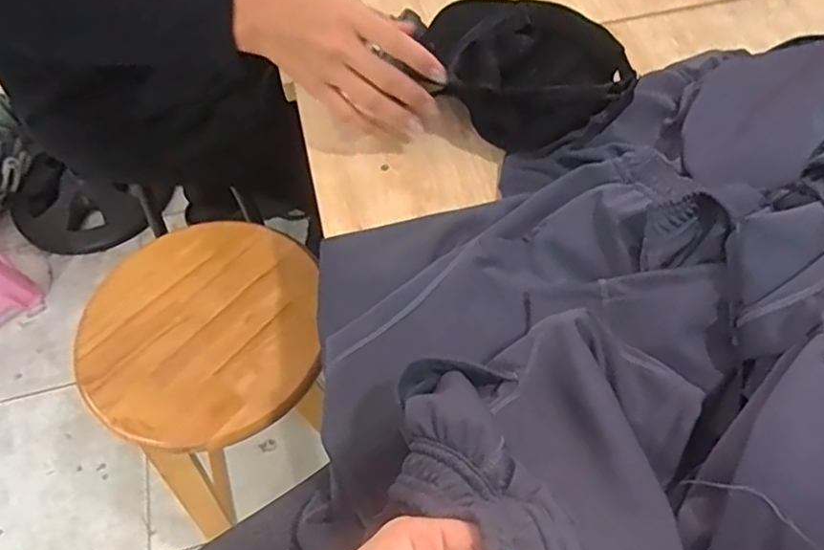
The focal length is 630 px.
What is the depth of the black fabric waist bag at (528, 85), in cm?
64.9
